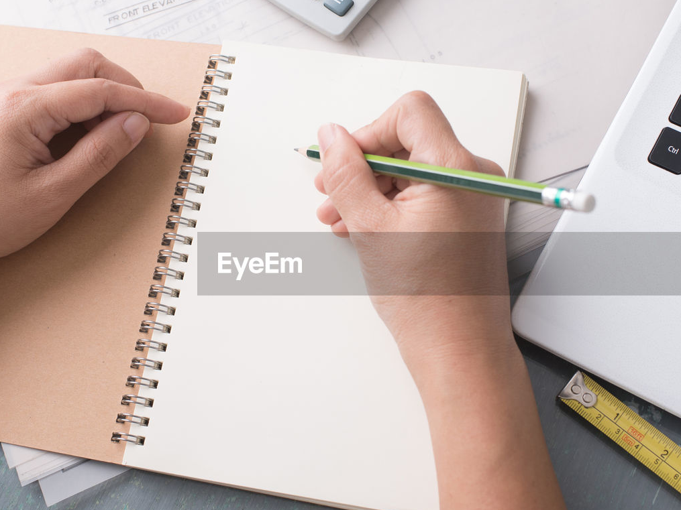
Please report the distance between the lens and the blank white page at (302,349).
~13 in
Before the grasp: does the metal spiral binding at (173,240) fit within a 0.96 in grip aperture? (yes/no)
yes
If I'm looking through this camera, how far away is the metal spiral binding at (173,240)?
~14 in
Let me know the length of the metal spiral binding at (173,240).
~8 in
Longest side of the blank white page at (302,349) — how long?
~8 in
